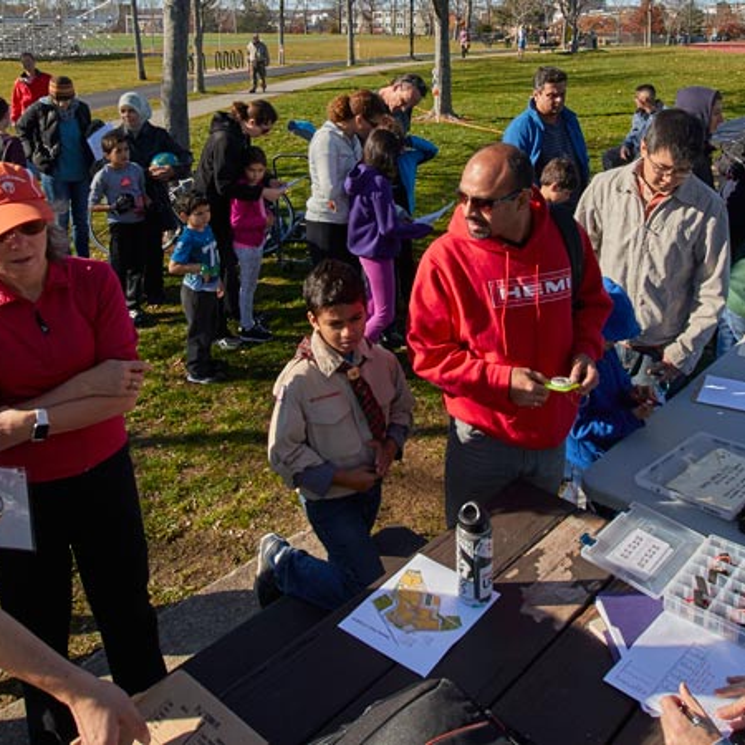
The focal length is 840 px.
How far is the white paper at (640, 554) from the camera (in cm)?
255.5
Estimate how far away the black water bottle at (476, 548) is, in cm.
230.7
